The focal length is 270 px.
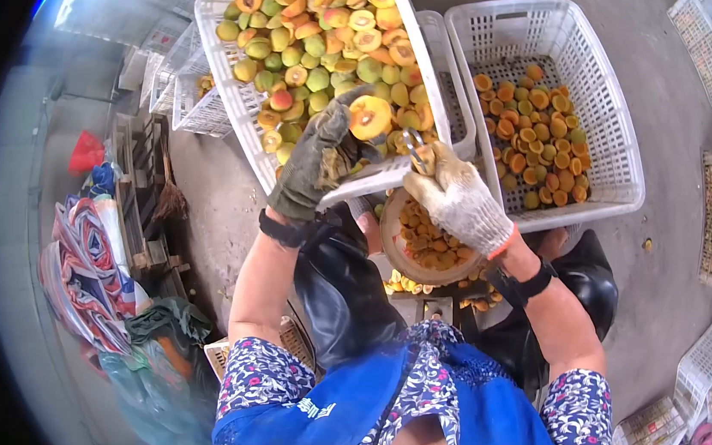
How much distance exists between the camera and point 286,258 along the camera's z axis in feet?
1.084

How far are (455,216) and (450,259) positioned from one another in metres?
0.413

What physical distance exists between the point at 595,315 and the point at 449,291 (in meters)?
0.543

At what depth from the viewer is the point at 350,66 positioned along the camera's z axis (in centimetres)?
45.2

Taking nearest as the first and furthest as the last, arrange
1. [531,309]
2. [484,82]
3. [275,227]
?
[531,309], [275,227], [484,82]

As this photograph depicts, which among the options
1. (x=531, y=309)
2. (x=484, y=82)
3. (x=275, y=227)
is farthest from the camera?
(x=484, y=82)

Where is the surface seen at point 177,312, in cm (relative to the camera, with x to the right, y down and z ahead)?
(-93.6, 45.9, 107.7)

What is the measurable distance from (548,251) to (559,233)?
2.23 inches

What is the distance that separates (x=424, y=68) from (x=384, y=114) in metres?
0.102

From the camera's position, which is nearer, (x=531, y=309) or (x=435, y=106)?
(x=531, y=309)

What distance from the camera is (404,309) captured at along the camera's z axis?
32.38 inches

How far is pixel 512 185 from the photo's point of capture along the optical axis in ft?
2.096

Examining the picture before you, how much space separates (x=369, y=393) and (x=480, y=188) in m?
0.234

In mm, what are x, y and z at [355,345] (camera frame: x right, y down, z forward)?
(-5, 209, 414)

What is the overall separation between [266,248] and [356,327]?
0.202 metres

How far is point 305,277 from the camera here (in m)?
0.421

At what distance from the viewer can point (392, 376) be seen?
24.3 centimetres

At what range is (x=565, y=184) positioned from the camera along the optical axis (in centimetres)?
53.8

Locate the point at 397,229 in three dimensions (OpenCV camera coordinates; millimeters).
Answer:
(108, 18, 680)

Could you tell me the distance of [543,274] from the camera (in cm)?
22.6

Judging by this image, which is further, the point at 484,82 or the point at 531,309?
the point at 484,82

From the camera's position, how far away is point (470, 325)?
1.480 ft
